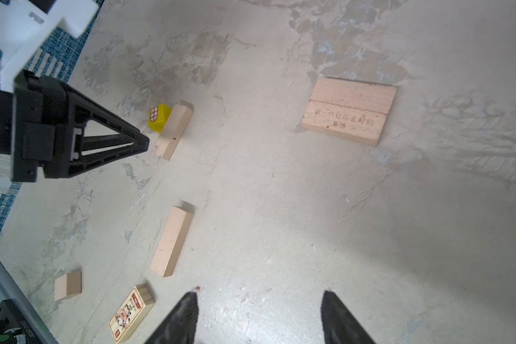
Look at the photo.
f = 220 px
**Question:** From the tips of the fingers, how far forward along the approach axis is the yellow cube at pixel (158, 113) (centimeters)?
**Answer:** Around 25.9cm.

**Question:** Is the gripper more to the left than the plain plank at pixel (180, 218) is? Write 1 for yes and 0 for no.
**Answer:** 0

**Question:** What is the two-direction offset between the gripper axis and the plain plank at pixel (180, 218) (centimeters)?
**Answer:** 9.2cm left; 6.7cm down.

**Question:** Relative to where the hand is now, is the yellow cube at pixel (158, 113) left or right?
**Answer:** Left.

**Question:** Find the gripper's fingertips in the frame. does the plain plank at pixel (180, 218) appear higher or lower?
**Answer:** Higher.

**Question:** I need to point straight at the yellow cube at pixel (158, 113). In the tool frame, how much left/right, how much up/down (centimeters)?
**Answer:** 14.0cm left; 2.9cm up.

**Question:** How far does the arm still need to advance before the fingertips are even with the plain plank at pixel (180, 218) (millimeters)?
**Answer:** Around 155mm.

